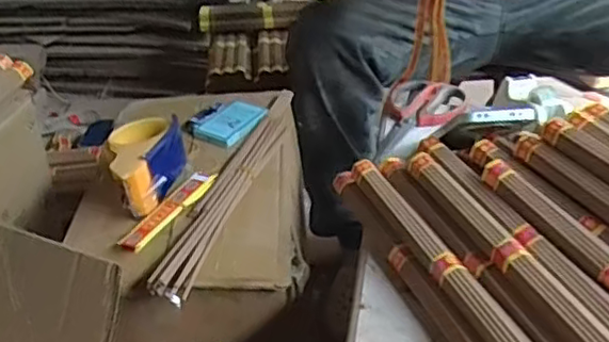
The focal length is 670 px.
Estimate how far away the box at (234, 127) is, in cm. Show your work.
Edges: (192, 132), (267, 109)
True span ~ 10.8 cm
Apparent span = sqrt((267 - 192)**2 + (132 - 109)**2) = 78 px
Depth = focal length * true span / apparent span = 670 * 10.8 / 78 = 92.8 cm
